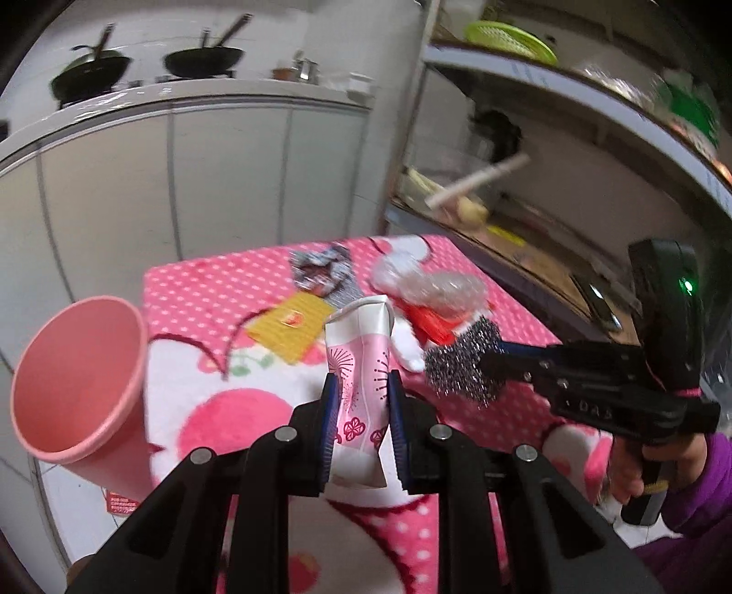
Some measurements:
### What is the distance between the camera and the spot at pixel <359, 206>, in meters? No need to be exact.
1.20m

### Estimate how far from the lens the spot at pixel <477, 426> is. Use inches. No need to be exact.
9in

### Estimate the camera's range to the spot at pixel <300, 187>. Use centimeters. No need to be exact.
96cm

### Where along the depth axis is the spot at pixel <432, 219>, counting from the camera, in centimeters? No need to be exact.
55cm

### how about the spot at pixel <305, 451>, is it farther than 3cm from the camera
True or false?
True

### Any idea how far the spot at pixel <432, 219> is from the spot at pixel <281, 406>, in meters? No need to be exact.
0.48m

